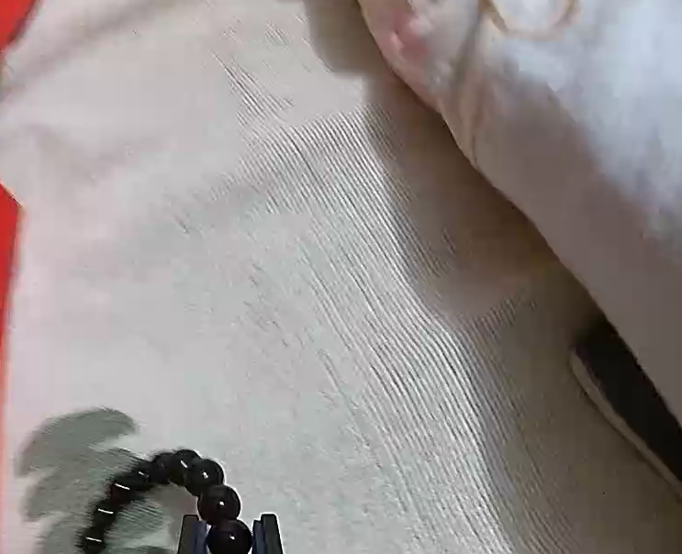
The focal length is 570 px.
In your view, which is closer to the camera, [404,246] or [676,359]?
[676,359]

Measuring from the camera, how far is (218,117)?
0.233 m

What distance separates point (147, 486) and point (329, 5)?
0.746 feet

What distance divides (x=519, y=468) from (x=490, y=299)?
0.169 feet

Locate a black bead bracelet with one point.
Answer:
(143, 487)

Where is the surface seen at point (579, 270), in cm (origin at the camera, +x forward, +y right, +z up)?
(14.9, 6.6, 0.4)

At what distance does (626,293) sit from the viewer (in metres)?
0.128

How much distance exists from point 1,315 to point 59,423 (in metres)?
0.060

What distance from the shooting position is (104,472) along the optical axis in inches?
6.13

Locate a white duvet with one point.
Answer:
(648, 124)

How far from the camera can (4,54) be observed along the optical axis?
29.3cm

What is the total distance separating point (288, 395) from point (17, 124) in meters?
0.225

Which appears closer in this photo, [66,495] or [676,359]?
[676,359]

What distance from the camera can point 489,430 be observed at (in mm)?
154

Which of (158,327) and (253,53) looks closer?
(158,327)

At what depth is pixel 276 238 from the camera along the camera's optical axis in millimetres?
195

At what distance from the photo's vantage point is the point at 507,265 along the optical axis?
17.7 centimetres

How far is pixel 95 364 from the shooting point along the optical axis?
0.181 meters

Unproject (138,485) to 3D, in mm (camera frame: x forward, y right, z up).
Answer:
(149, -58, -60)
